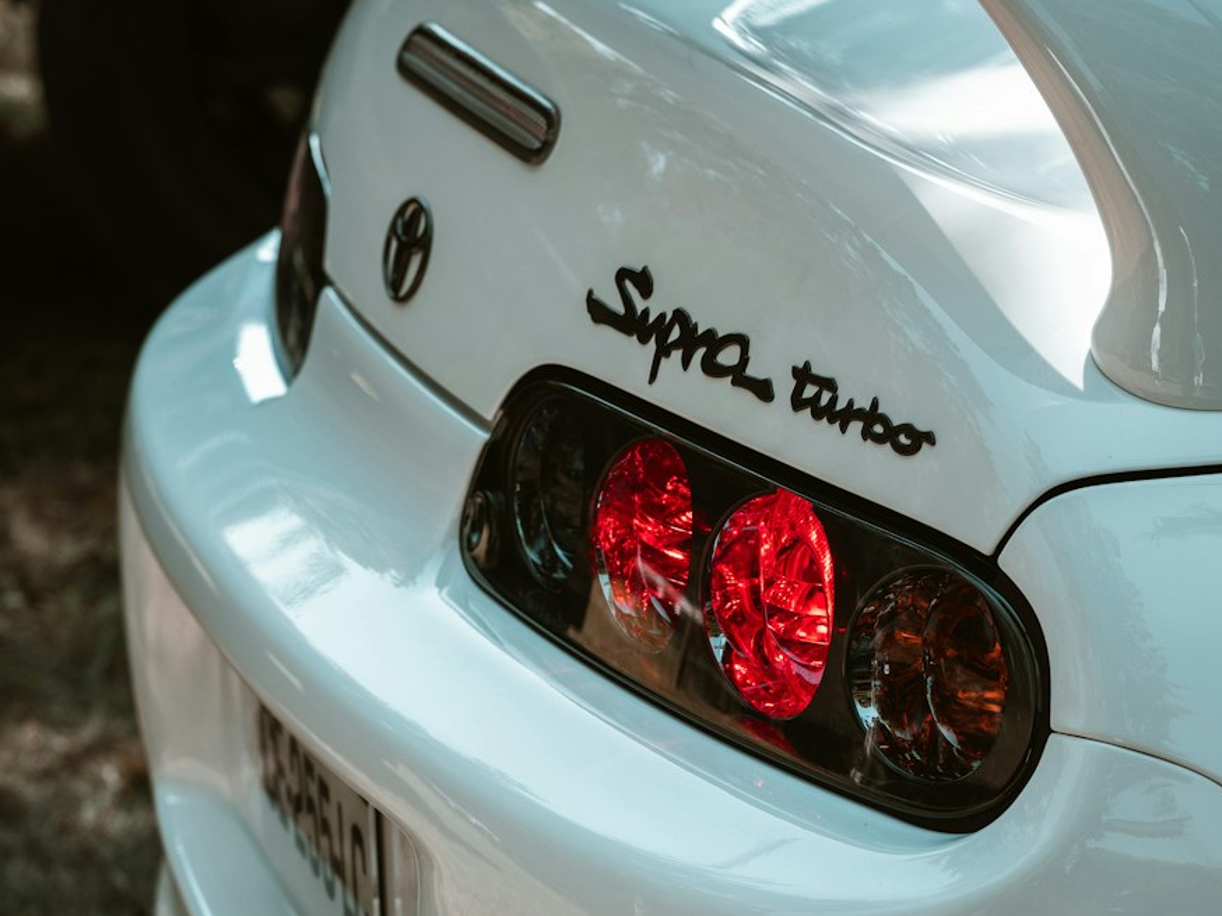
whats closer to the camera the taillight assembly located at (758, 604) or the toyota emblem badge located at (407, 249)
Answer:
The taillight assembly.
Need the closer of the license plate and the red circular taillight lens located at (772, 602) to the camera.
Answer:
Pretty sure it's the red circular taillight lens.
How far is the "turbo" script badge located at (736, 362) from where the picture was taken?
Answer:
That's 1.51 m.
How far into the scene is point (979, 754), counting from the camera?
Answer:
1.43 m.
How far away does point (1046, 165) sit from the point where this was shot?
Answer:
Close to 1.57 m.
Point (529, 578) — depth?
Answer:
Depth: 1.60 m.
